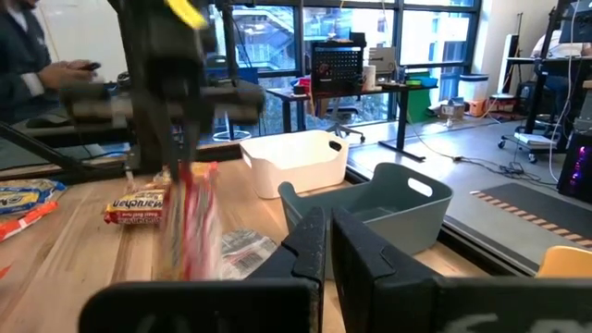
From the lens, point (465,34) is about 4.64 metres away.
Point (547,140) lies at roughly 3.07 metres from the camera.
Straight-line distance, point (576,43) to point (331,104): 2.36 metres.
